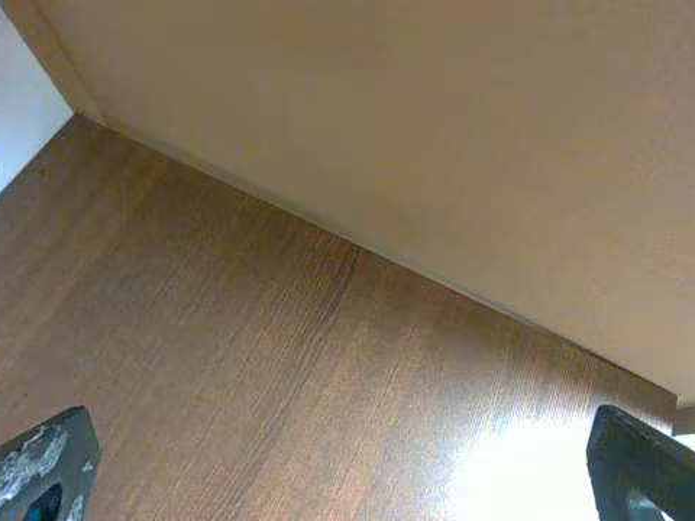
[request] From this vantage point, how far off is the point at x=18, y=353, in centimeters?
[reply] 47.8 centimeters
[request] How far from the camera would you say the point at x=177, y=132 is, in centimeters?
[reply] 52.7 centimeters
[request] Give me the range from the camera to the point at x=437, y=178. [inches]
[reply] 15.4 inches
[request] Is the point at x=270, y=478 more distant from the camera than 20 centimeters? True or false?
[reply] true
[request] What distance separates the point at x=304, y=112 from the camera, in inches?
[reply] 15.5 inches
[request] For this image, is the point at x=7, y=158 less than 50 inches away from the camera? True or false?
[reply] true
